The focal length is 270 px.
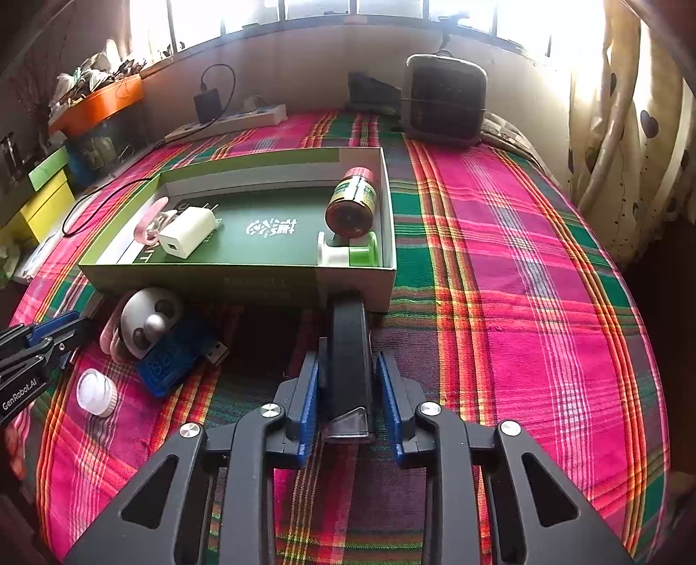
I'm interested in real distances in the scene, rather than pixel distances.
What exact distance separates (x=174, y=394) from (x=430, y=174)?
0.285 metres

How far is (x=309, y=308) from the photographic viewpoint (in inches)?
5.74

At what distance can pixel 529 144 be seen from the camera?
0.337 metres

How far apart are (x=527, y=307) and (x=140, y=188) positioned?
469mm

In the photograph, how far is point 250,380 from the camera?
0.405ft

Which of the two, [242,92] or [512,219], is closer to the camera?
[512,219]

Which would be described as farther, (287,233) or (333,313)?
(287,233)

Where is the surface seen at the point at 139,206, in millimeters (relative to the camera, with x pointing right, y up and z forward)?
(-208, 87, 201)

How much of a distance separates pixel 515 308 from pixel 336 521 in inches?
6.05

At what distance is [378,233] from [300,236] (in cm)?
5.5

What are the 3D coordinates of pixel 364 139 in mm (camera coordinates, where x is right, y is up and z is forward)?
(25, 207, 321)

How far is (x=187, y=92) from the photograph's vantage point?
40.5 centimetres

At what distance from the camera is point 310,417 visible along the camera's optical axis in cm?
8.0

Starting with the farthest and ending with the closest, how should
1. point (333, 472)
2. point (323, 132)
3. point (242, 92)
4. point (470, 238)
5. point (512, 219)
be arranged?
point (242, 92)
point (323, 132)
point (512, 219)
point (470, 238)
point (333, 472)

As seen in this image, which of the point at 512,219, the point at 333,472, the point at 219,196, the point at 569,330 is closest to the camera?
the point at 333,472

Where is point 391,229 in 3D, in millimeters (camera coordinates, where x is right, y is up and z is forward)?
(24, 33, 137)

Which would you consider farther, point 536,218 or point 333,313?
point 536,218

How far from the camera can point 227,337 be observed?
13.9 cm

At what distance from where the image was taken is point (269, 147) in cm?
30.9

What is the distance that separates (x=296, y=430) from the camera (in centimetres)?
7.2

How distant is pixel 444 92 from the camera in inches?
10.13

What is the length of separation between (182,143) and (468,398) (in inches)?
23.52

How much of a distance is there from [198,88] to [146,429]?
2.144ft
